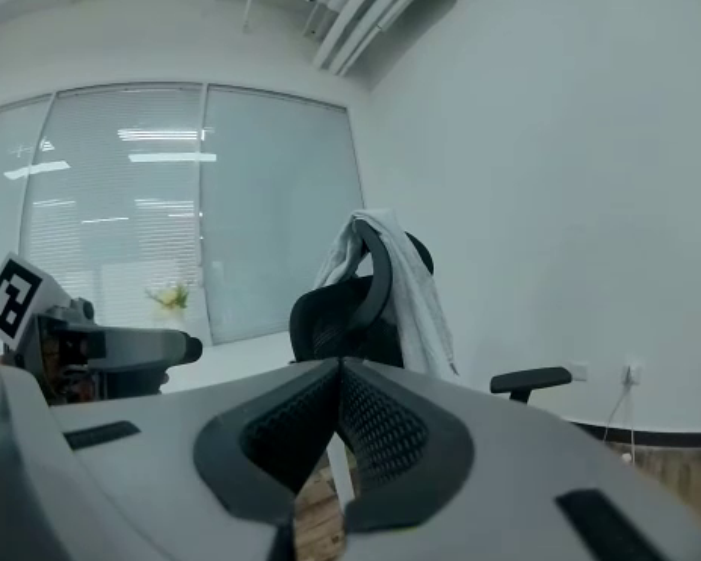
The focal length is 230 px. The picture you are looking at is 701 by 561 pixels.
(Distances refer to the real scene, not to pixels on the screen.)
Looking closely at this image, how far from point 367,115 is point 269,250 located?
149.1 centimetres

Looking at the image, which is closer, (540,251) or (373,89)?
(540,251)

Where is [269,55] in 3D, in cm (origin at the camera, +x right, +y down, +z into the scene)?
(-65.2, -177.8, 123.1)

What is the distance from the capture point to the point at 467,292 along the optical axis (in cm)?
129.8

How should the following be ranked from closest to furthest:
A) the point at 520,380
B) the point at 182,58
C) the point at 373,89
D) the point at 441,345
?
the point at 441,345, the point at 520,380, the point at 182,58, the point at 373,89

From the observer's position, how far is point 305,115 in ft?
4.595

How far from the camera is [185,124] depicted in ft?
3.222

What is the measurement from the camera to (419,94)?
1301 millimetres

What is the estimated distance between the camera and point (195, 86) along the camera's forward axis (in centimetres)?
98.3

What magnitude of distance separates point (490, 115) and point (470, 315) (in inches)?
45.60

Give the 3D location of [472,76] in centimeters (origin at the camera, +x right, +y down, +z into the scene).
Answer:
(75.9, -118.7, 94.9)

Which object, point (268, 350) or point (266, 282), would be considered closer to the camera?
point (268, 350)

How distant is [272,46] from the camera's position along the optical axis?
1237mm

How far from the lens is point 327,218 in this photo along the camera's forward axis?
57.38 inches

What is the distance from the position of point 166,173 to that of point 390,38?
216.9 centimetres

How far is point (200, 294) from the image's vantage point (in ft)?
3.450

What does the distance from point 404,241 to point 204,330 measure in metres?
1.136

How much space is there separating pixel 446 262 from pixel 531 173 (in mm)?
708

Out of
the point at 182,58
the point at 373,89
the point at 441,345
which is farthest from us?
the point at 373,89

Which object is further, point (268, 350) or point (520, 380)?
point (268, 350)

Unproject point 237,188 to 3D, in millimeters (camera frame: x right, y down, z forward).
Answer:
(-658, -519, 1166)

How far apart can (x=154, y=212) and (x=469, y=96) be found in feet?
6.313

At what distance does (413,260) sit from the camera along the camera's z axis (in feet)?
1.134
